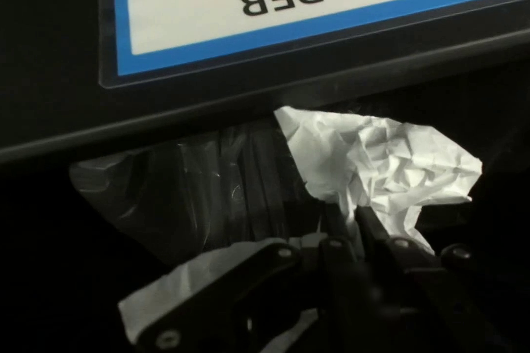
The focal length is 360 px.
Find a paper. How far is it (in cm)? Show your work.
Pixel: (380, 163)
Opposite edges: (298, 169), (468, 192)
Span in the image = √((468 − 298)² + (192 − 169)²) = 172 px
Physical span ≈ 8.2 cm
Depth = focal length × physical span ÷ span in the image = 360 × 8.2 ÷ 172 = 17.2 cm
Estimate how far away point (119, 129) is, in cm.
14.9
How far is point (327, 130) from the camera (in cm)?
16.7
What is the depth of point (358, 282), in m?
0.098
